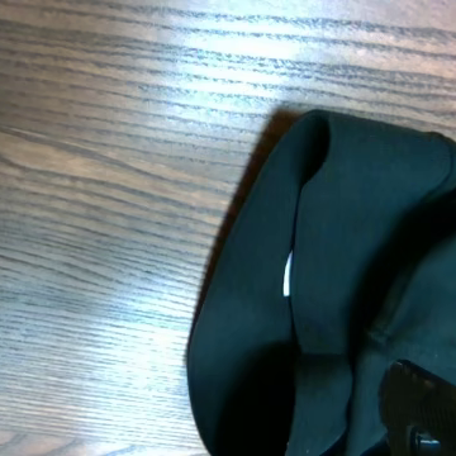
Input: what sideways move puts the gripper in line with the black garment at <442, 271>? Round it.
Output: Right 0.12 m
Input: Quick check: fingertips to the black garment at <442, 271>, along the approach axis, how far? Round it.
Output: Approx. 0.09 m
